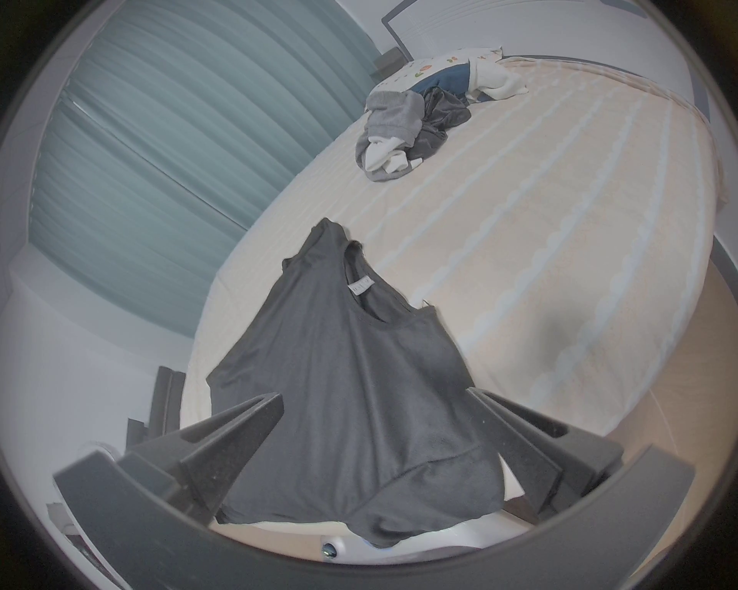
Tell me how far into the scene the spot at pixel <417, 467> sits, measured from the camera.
13.2 cm

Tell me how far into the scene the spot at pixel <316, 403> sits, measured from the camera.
23.2 cm

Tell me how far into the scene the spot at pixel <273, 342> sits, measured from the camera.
35.1 cm

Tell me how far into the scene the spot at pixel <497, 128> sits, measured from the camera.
26.4 cm

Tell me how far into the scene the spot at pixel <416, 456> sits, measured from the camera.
13.8 cm

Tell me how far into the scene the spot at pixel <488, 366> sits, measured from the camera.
15.1 cm

